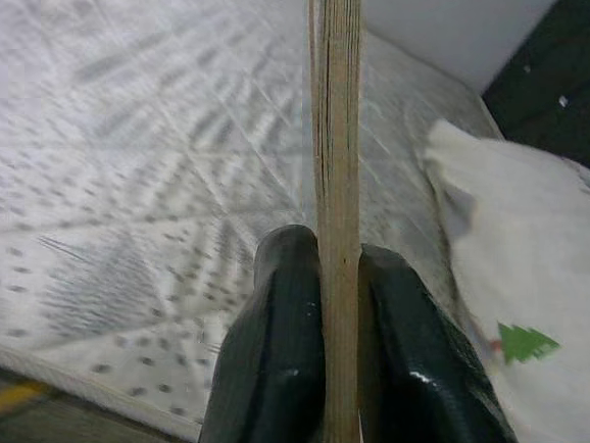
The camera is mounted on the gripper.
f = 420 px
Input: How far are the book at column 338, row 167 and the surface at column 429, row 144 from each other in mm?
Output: around 694 millimeters
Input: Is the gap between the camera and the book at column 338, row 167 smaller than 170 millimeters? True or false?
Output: true
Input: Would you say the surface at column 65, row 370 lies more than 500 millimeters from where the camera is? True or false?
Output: false
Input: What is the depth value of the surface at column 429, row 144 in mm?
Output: around 720 millimeters
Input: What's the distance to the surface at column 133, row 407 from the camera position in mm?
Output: around 265 millimeters
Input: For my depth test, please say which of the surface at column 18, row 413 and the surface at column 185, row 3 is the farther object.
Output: the surface at column 185, row 3
